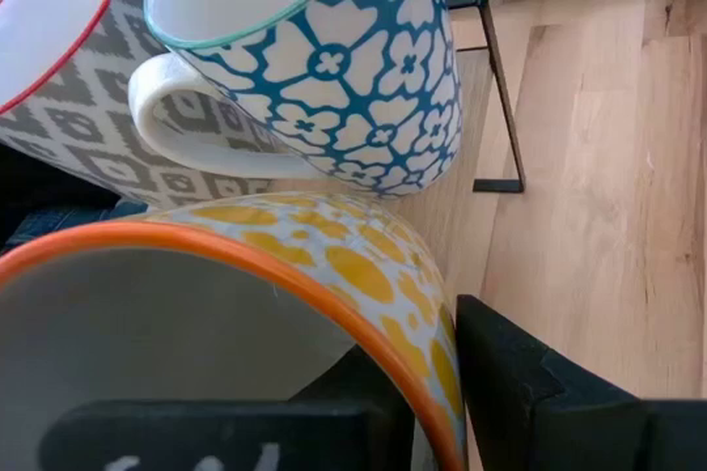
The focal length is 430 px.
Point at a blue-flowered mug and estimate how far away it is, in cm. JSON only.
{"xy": [334, 67], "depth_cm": 11.4}
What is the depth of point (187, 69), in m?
0.125
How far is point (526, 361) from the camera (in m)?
0.069
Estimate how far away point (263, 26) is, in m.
0.101
